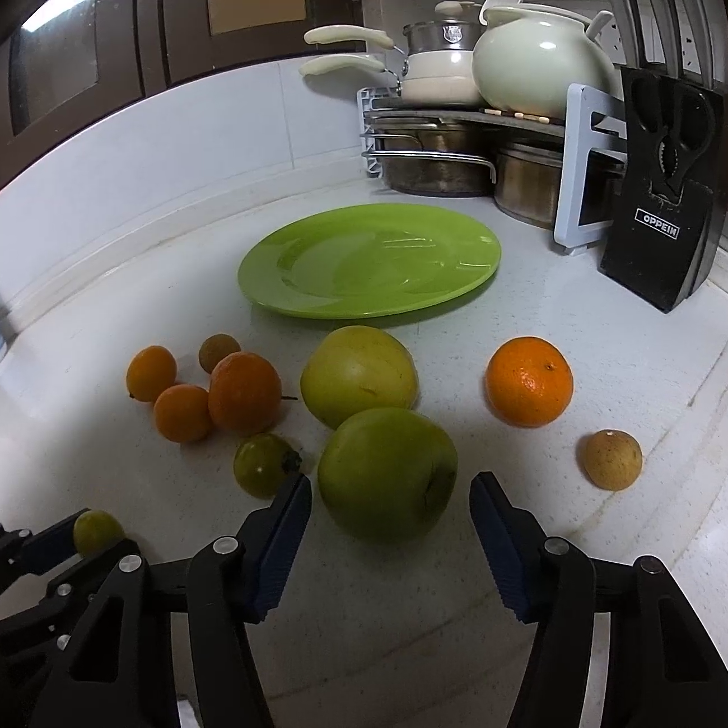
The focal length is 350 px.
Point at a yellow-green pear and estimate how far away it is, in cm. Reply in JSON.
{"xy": [359, 376], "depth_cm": 13.4}
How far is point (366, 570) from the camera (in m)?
0.12
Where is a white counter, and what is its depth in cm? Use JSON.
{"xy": [638, 348], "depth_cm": 19.4}
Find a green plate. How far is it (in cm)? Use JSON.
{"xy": [369, 264], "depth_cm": 27.3}
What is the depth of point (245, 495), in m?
0.14
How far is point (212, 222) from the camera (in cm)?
44.8
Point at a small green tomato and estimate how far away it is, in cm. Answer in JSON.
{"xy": [262, 465], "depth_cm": 12.8}
